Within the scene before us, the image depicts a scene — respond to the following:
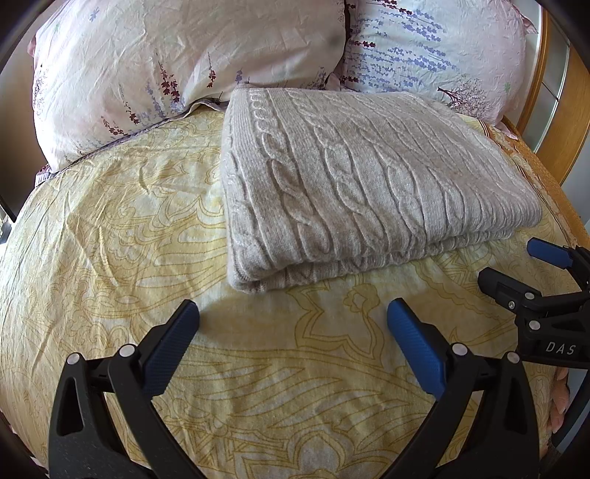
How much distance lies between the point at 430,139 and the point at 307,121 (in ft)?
0.293

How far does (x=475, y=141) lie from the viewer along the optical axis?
0.472ft

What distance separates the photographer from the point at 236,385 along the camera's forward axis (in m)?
0.086

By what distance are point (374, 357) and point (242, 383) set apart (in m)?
0.064

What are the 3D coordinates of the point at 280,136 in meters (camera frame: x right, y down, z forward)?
(-0.007, -0.054, 0.110)

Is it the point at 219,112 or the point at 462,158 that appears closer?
the point at 462,158

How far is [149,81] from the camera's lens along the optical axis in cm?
17.6

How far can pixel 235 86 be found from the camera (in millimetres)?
231

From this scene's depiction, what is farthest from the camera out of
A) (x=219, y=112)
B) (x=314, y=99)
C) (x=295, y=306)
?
(x=219, y=112)

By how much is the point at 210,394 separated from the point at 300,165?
12.1 cm

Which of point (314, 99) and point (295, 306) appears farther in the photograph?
point (314, 99)

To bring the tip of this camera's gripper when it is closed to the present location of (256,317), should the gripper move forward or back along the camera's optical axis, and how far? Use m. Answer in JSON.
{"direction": "back", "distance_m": 0.023}

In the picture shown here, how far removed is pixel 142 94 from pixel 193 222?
0.205 metres

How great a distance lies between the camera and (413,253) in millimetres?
118

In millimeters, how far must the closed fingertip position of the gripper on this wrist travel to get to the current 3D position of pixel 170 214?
109

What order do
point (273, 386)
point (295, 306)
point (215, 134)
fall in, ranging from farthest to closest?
1. point (215, 134)
2. point (295, 306)
3. point (273, 386)

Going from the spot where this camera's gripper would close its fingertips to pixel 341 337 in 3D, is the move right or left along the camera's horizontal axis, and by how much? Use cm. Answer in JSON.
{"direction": "right", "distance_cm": 2.4}

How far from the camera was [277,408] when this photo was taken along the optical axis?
0.264 ft

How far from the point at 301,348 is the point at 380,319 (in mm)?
44

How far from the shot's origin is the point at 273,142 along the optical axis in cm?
11.0

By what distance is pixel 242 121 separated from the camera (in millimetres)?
128

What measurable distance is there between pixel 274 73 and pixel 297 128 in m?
0.185

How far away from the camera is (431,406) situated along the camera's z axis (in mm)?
74

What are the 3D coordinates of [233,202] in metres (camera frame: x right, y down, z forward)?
(-0.029, -0.018, 0.106)

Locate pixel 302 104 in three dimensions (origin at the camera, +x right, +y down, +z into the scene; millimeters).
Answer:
(6, -94, 138)

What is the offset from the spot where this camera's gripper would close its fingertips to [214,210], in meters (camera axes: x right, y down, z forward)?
(-0.054, -0.055, 0.019)

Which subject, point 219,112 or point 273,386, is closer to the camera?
point 273,386
